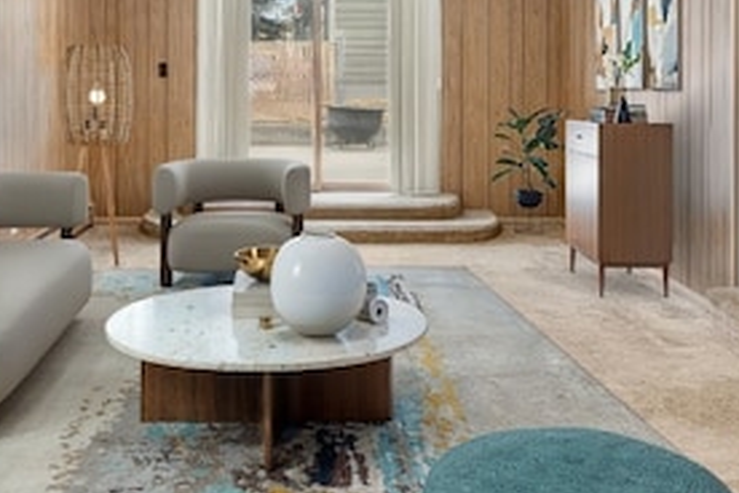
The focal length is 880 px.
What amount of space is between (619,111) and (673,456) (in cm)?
356

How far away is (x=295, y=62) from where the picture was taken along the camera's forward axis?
762 centimetres

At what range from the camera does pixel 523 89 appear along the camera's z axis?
24.7 feet

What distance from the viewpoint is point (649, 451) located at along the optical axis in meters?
2.13

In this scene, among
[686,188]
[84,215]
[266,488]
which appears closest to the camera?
[266,488]

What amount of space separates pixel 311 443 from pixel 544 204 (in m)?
4.97

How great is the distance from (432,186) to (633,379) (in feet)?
12.8

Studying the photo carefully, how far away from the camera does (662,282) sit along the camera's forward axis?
217 inches

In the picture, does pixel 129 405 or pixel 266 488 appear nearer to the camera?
pixel 266 488

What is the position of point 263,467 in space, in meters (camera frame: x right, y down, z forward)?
(-0.34, 0.68, 2.84)

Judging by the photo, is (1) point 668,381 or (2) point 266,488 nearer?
(2) point 266,488

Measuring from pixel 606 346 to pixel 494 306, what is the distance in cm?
78

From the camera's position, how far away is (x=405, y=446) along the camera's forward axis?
9.97ft

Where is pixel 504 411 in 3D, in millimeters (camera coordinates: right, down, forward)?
(486, 588, 3396)

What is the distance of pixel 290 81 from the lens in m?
7.64

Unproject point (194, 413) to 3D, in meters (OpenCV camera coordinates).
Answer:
(-0.61, 0.57, 3.12)

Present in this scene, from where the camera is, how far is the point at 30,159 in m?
5.88

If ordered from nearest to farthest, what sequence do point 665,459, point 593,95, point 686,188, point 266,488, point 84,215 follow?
point 665,459
point 266,488
point 84,215
point 686,188
point 593,95

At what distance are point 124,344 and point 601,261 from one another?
3.23m

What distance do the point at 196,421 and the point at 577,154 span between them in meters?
3.45

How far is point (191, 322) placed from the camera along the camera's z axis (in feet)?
10.2

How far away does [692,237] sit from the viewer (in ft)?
17.3

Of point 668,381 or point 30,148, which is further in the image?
point 30,148
